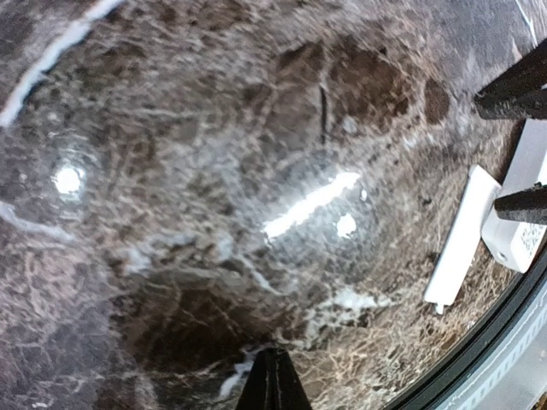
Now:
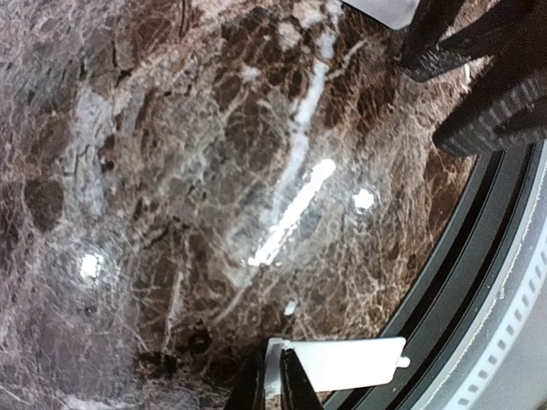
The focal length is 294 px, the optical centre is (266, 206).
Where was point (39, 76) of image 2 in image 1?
[449, 16]
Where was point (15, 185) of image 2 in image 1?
[420, 72]
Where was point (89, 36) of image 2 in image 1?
[476, 22]
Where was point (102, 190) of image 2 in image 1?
[467, 123]
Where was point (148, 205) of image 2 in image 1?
[480, 149]
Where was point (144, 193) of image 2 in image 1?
[481, 141]
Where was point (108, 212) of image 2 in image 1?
[465, 139]
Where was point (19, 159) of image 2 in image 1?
[428, 56]
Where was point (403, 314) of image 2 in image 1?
[512, 285]
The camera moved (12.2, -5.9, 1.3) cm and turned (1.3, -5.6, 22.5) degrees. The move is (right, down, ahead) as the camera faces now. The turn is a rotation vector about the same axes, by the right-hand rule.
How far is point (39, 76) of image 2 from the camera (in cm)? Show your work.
Same point in image 1: (449, 16)
Lens distortion: too large to triangulate
Depth by eye ≈ 6.9 cm
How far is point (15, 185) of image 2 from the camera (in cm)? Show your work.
Same point in image 1: (420, 72)
Lens distortion: too large to triangulate
Depth by eye ≈ 7.1 cm
